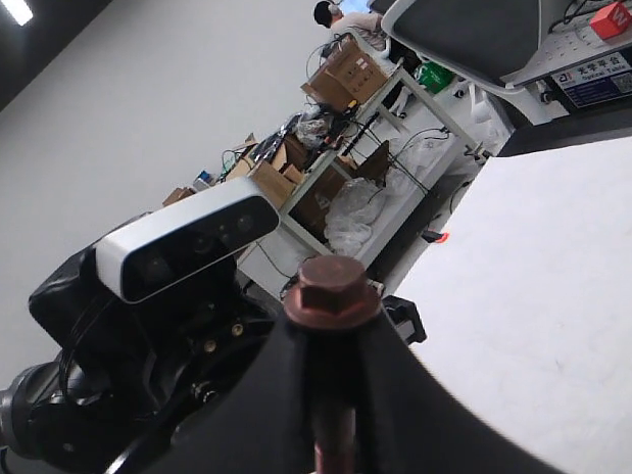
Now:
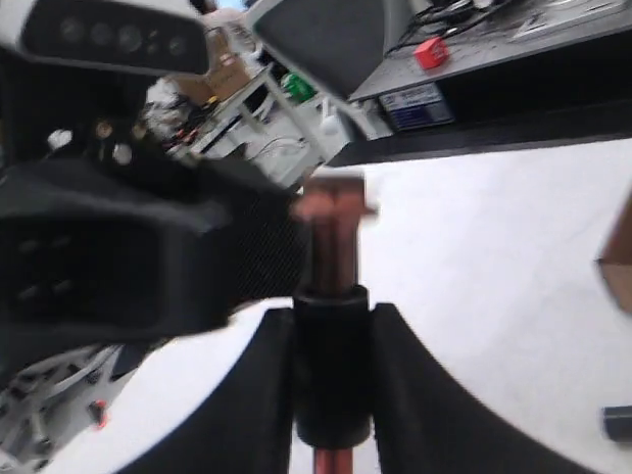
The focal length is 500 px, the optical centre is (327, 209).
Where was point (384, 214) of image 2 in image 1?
[577, 202]
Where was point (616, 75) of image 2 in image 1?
out of view
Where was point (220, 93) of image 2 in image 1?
[359, 96]
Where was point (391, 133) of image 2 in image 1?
[568, 112]
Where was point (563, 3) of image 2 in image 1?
out of view
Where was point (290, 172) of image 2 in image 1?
[437, 164]
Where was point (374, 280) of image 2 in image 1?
[583, 280]
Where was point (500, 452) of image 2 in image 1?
on the gripper
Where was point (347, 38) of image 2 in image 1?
[497, 18]
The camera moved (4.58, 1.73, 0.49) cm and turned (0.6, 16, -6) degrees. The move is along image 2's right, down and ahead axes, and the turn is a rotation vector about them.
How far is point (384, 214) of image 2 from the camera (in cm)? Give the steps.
Same point in image 1: (577, 202)
Lens distortion: small
Without the rotation = (577, 202) rotated by (-0.6, -16, 6) degrees = (420, 225)
Shift in x = 420 - 384 = 36 px
Pixels from centre = 420 - 327 = 93 px
Depth = (focal length * move right - pixels from centre * move ahead) / shift = (500 * 4.58 - 93 * 0.49) / 36 = (2290 - 45.57) / 36 = 2244.43 / 36 = 62.3 cm
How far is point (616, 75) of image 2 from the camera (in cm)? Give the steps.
Same point in image 1: out of view, so can't triangulate
Depth ≈ 53.0 cm
